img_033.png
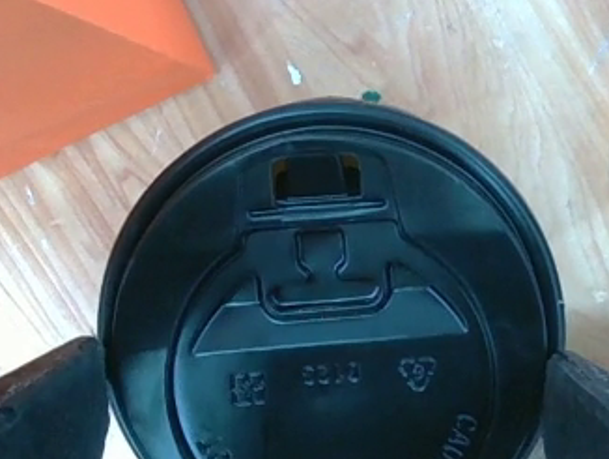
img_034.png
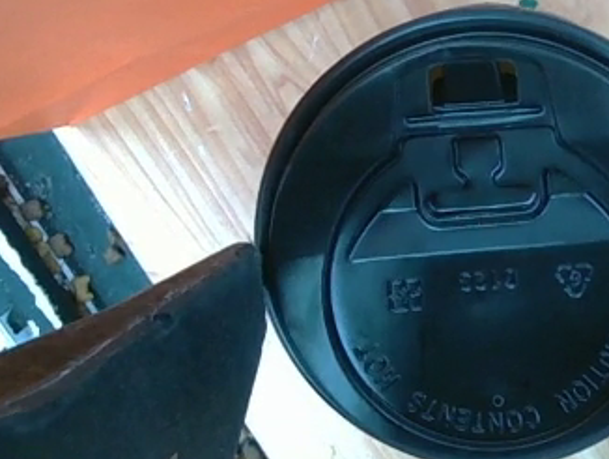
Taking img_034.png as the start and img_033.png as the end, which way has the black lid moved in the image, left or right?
Left
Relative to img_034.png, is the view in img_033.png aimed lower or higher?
Higher
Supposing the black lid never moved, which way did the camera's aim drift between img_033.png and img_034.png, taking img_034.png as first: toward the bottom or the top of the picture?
The top
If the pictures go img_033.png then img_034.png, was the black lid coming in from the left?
Yes
